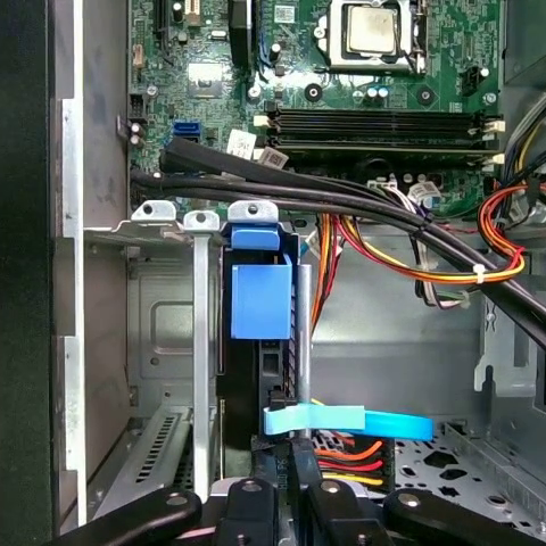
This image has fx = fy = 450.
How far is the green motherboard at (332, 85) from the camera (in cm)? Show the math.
True size: about 24.5 cm
Edges: (130, 85), (498, 85)
Size in pixels = 498 - 130 = 368 px
Depth = focal length * true size / size in pixels = 450 * 24.5 / 368 = 30.0 cm
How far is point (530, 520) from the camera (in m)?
0.206
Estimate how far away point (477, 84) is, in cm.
29.1
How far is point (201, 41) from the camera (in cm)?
29.2
